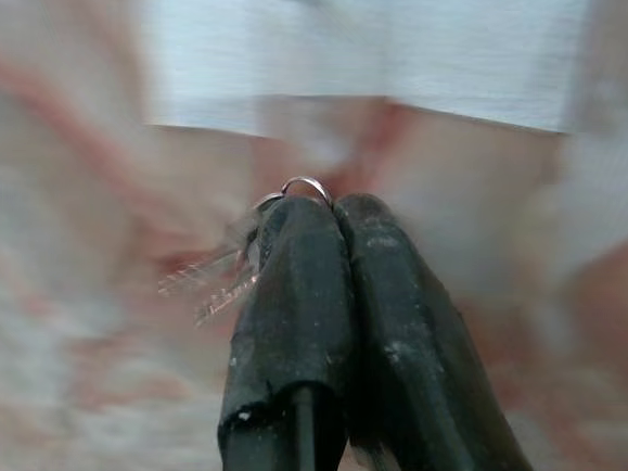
Prompt: Note to self: check how much farther point x=158, y=259 is from the camera than point x=427, y=100. Give it in cm.
Response: 6.8 cm

Prompt: Note to self: check how much farther point x=91, y=54 is from the camera than point x=375, y=130. Give it in cm.
Response: 2.4 cm

Prompt: Note to self: check how much farther point x=65, y=169 is from the camera than point x=89, y=22. Give it in cm.
Response: 3.8 cm

Prompt: quick q: point x=331, y=127 under 7 cm from the cam?
Response: nope

Prompt: Checking: how far is point x=375, y=130 from point x=158, y=259 in cm?
Response: 10.1 cm

